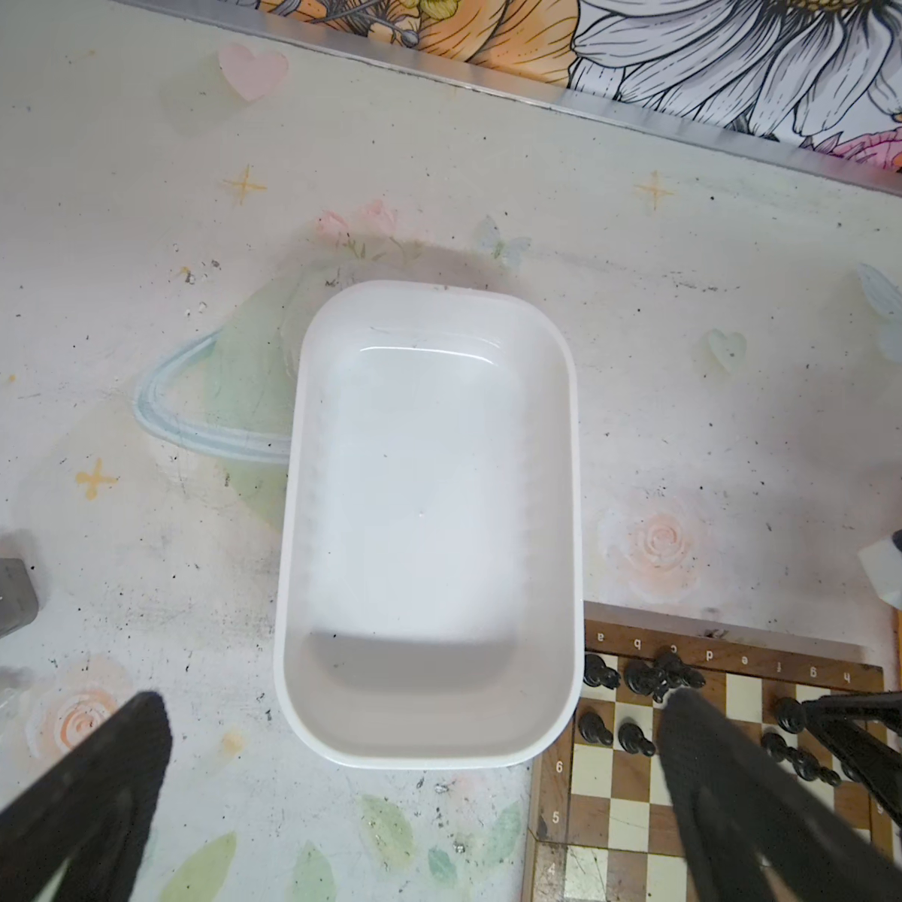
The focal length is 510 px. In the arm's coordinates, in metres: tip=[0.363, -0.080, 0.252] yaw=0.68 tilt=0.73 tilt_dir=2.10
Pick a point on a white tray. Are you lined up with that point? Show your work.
White tray: pixel (428, 606)
Spot straight below the gripper: (363, 619)
Gap right in the image ≈ 0.042 m
Gap up in the image ≈ 0.007 m
Image right, in the arm's axes = (cos(yaw), sin(yaw)) = (cos(0.68), sin(0.68)) = (0.778, 0.629)
Image up, in the arm's axes = (-sin(yaw), cos(yaw)) = (-0.629, 0.778)
Move = gap right × image right + gap up × image up = 0.042 × (0.778, 0.629) + 0.007 × (-0.629, 0.778) = (0.028, 0.032) m
Target = tip + move = (0.363, -0.080) + (0.028, 0.032) = (0.391, -0.048) m
Length of the move = √(0.028² + 0.032²) = 0.043 m
Lined up (within 0.02 m)? 0.043 ≥ 0.02, so no
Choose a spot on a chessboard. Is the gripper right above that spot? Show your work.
Chessboard: pixel (603, 840)
Spot straight below the gripper: (363, 619)
Gap right in the image ≈ 0.146 m
Gap up in the image ≈ -0.120 m
Image right, in the arm's axes = (cos(yaw), sin(yaw)) = (cos(0.68), sin(0.68)) = (0.778, 0.629)
Image up, in the arm's axes = (-sin(yaw), cos(yaw)) = (-0.629, 0.778)
Move = gap right × image right + gap up × image up = 0.146 × (0.778, 0.629) + (-0.120) × (-0.629, 0.778) = (0.189, -0.002) m
Target = tip + move = (0.363, -0.080) + (0.189, -0.002) = (0.552, -0.082) m
Length of the move = √(0.189² + (-0.002)²) = 0.189 m
Lined up (within 0.02 m)? 0.189 ≥ 0.02, so no
